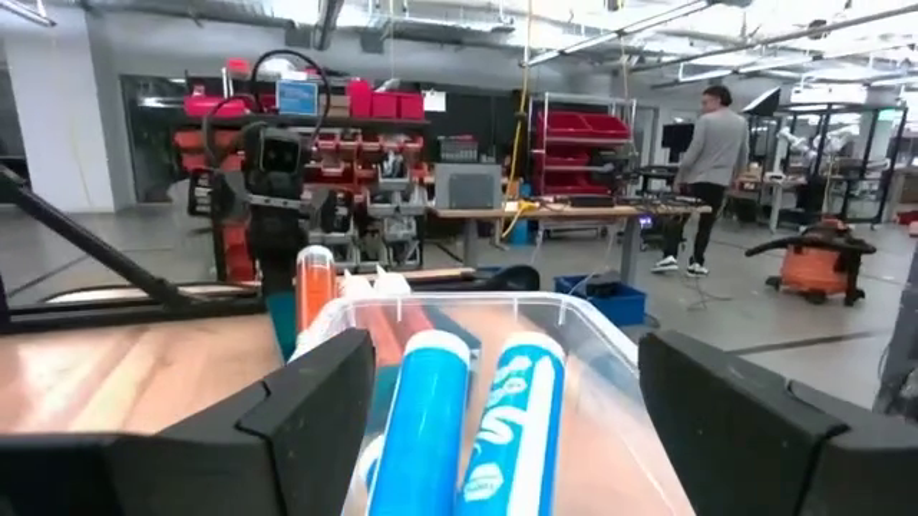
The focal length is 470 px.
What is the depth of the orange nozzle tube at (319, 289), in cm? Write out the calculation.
True size ≈ 4.7 cm
Endpoints: (296, 289), (336, 289)
Size in pixels = 336 − 296 = 40 px
Depth = focal length × true size / size in pixels = 470 × 4.7 / 40 = 55.2 cm
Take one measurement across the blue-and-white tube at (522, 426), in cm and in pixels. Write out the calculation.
True size ≈ 4.3 cm
Endpoints: (482, 422), (558, 430)
Size in pixels = √((558 − 482)² + (430 − 422)²) = 76 px
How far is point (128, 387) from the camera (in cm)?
48.8
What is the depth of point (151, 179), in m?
4.385
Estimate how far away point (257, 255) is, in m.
0.700
